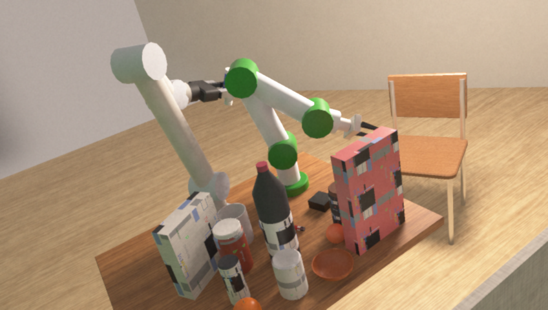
i need the depth for the box at (x=369, y=188)
Answer in cm. Approximately 104.2 centimeters
i need the depth for the surface at (x=405, y=160)
Answer in cm. Approximately 223.7 centimeters
i need the depth for the can at (x=233, y=278)
Answer in cm. Approximately 98.3 centimeters
i need the depth for the surface at (x=123, y=55)
Answer in cm. Approximately 99.8 centimeters
i need the depth for the surface at (x=269, y=87)
Answer in cm. Approximately 126.8 centimeters
i need the depth for the surface at (x=431, y=252)
Answer in cm. Approximately 221.5 centimeters
How do the surface at (x=393, y=215) and the surface at (x=196, y=96) compare, which is closer to the camera? The surface at (x=393, y=215)
